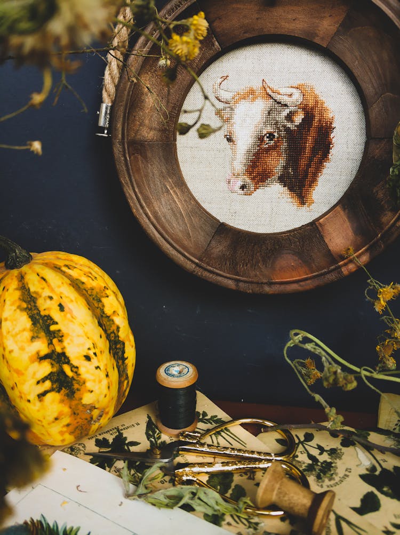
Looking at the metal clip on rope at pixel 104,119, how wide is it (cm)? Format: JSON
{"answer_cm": 0.7}
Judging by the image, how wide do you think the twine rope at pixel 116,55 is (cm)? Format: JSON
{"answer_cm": 0.9}
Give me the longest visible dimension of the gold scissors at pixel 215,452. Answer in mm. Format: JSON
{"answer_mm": 115}
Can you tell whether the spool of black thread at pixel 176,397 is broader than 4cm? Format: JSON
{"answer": false}
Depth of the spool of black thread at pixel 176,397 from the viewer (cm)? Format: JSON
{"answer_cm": 33.8}
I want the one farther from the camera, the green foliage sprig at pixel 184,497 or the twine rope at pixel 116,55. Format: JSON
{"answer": "twine rope"}
